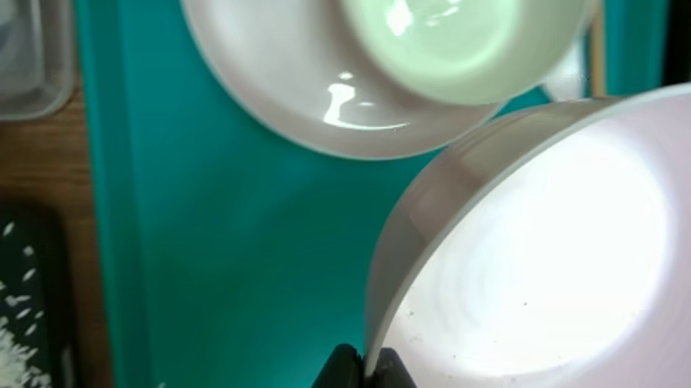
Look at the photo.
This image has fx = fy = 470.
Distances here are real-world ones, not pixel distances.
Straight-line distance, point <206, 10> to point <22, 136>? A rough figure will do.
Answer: 5 inches
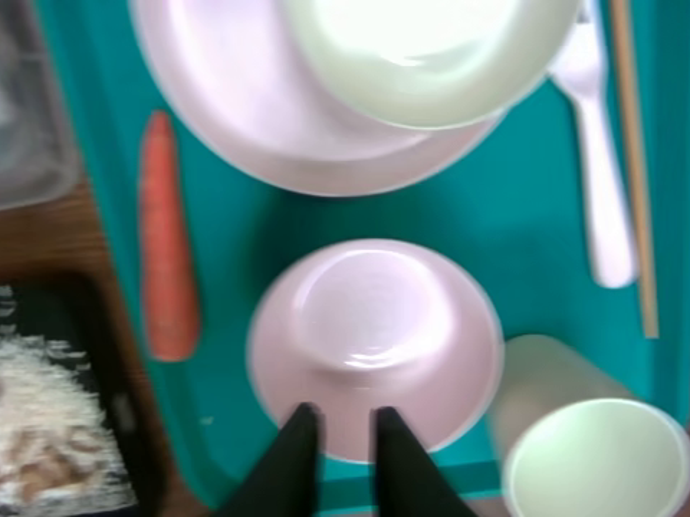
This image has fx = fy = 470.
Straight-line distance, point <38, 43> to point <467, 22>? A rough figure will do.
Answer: 8 inches
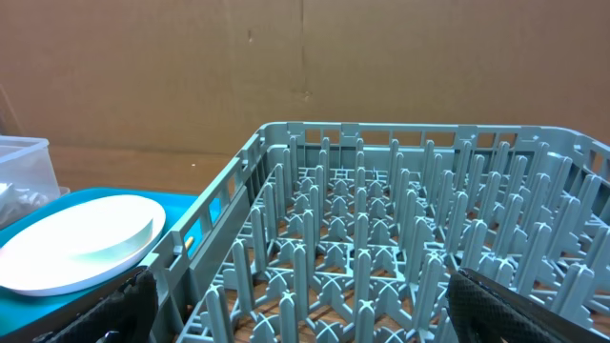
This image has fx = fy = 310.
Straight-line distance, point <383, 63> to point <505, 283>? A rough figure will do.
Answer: 16 inches
